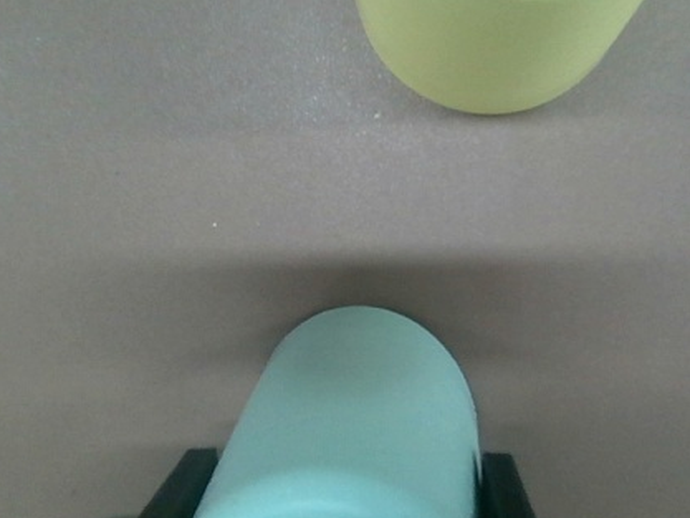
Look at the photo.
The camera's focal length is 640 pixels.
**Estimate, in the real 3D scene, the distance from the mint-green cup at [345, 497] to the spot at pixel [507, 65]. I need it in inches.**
3.7 in

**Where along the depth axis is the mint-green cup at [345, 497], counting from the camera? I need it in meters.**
0.113 m

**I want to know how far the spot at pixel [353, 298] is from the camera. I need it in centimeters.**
18.6 cm

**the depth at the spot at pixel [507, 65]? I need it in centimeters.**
13.5 cm

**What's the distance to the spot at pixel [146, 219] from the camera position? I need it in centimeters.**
19.0 cm

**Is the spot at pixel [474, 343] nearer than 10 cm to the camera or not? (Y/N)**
N

